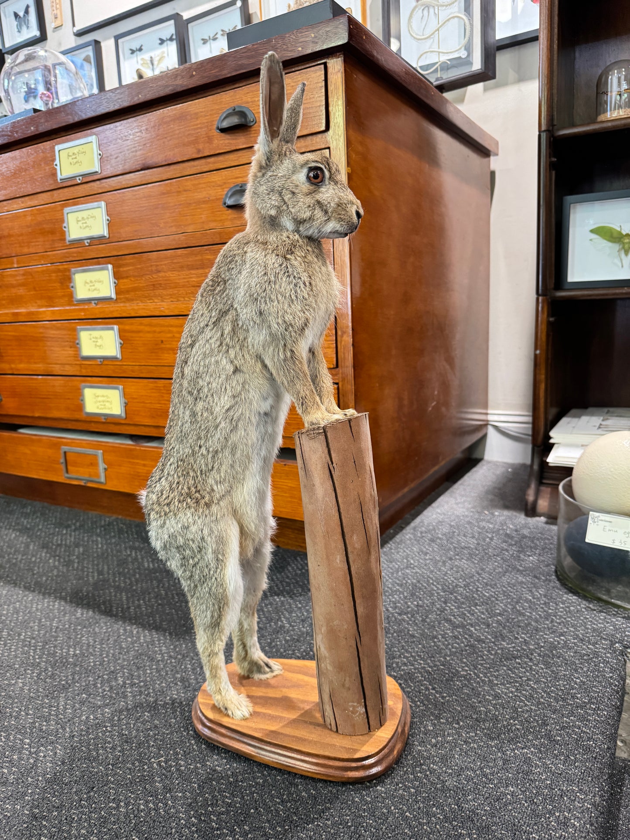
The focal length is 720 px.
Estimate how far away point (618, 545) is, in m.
1.047
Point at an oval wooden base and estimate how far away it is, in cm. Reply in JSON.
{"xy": [301, 726], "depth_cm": 83.1}
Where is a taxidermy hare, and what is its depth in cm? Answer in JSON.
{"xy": [250, 391], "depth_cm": 79.2}
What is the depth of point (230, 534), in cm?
80.8
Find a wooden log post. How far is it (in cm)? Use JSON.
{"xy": [344, 573], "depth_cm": 79.1}
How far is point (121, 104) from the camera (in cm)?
118.8
